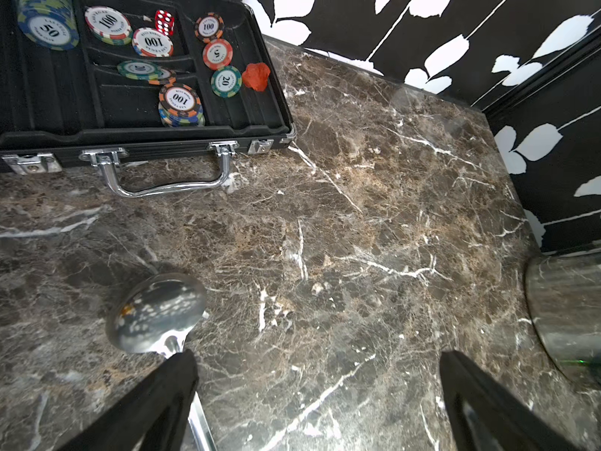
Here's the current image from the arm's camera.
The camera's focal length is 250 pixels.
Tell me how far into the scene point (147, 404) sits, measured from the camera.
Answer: 7.4 cm
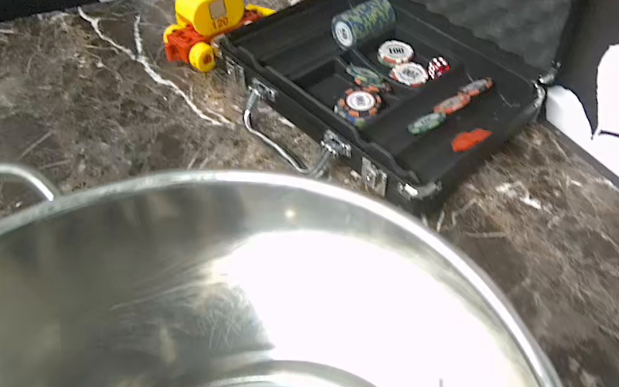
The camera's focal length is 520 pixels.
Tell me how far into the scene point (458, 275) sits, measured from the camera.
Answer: 20.9 cm
